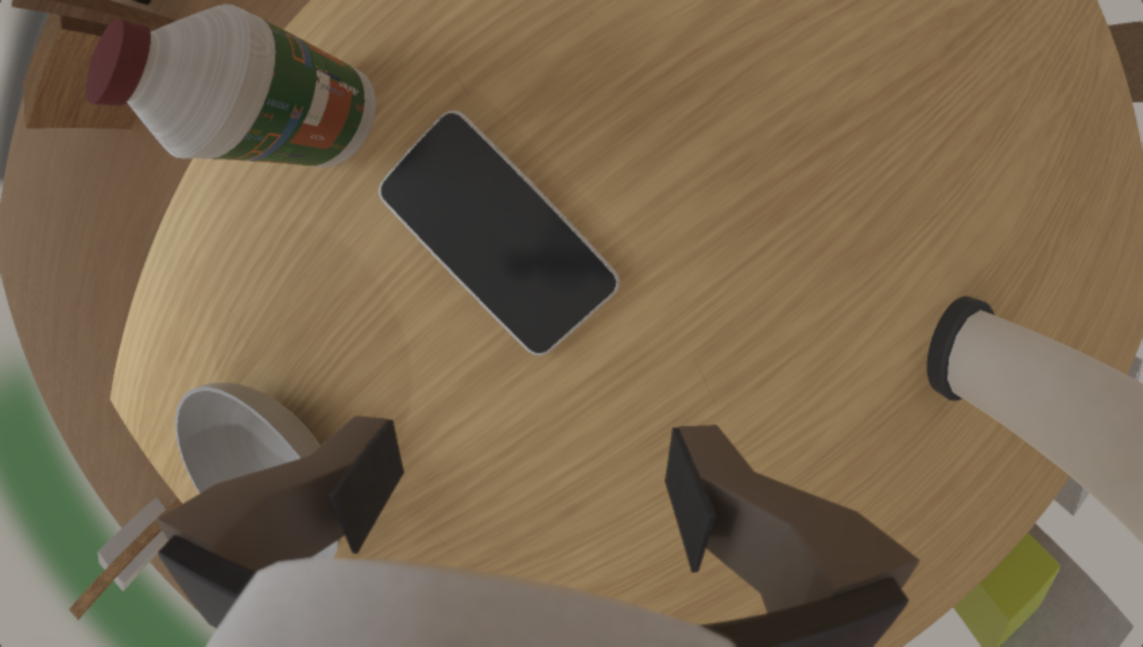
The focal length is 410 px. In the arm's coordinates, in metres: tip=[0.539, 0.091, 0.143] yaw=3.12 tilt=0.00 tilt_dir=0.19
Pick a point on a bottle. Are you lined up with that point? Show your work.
Bottle: at (233, 89)
Going straight down, the gripper lands at: (556, 307)
Gap right in the picture ≈ -0.115 m
Gap up in the picture ≈ 0.110 m
Picture right, in the arm's axes = (cos(yaw), sin(yaw)) = (cos(3.12), sin(3.12)) = (-1.000, 0.022)
Picture up, in the arm's axes = (-sin(yaw), cos(yaw)) = (-0.022, -1.000)
Move = gap right × picture right + gap up × picture up = -0.115 × (-1.000, 0.022) + 0.110 × (-0.022, -1.000) = (0.113, -0.113) m
New position = tip + move = (0.539, 0.091) + (0.113, -0.113) = (0.652, -0.022) m
Length of the move = √(0.113² + (-0.113)²) = 0.160 m
Lined up (within 0.02 m)? 0.160 ≥ 0.02, so no
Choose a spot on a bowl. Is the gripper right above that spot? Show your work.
Bowl: at (237, 436)
Going straight down, the gripper lands at: (556, 307)
Gap right in the picture ≈ -0.281 m
Gap up in the picture ≈ -0.114 m
Picture right, in the arm's axes = (cos(yaw), sin(yaw)) = (cos(3.12), sin(3.12)) = (-1.000, 0.022)
Picture up, in the arm's axes = (-sin(yaw), cos(yaw)) = (-0.022, -1.000)
Move = gap right × picture right + gap up × picture up = -0.281 × (-1.000, 0.022) + (-0.114) × (-0.022, -1.000) = (0.284, 0.108) m
New position = tip + move = (0.539, 0.091) + (0.284, 0.108) = (0.823, 0.199) m
Length of the move = √(0.284² + 0.108²) = 0.304 m
Lined up (within 0.02 m)? 0.304 ≥ 0.02, so no
